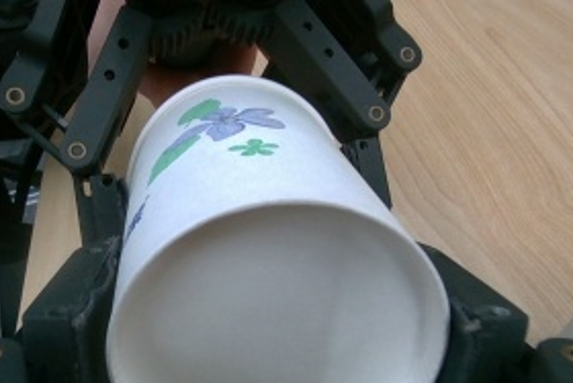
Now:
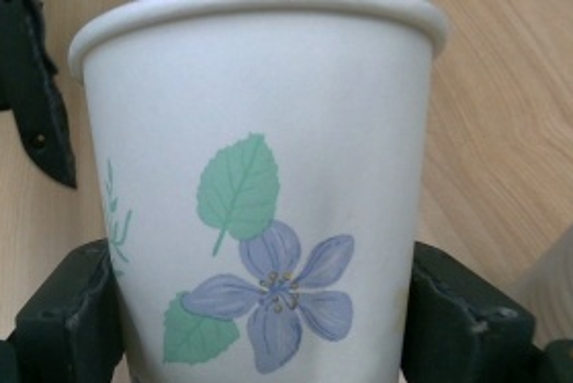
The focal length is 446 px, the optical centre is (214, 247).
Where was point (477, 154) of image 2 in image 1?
[506, 224]
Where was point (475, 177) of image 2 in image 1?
[505, 246]
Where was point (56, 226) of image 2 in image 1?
hidden
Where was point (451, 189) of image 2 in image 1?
[482, 258]
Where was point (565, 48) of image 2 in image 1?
out of view
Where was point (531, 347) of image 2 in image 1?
on the gripper
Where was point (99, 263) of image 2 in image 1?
on the gripper
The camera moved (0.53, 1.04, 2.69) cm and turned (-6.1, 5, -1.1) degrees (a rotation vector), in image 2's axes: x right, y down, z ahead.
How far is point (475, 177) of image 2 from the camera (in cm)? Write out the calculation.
In image 1: (505, 246)
Lens distortion: small
With the camera's turn undone = (505, 246) rotated by (6.1, -5, 1.1) degrees = (454, 205)
Parallax in y = 205 - 177 = 28 px
Pixels from centre = 205 - 247 = -42 px
Depth = (focal length * move down - pixels from centre * move ahead) / parallax = (446 * 1.04 - (-42) * 2.69) / 28 = (463.84 - (-112.98)) / 28 = 576.82 / 28 = 20.6 cm
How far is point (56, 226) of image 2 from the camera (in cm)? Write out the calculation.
In image 1: hidden, so can't triangulate
Depth by eye ~ 22.0 cm
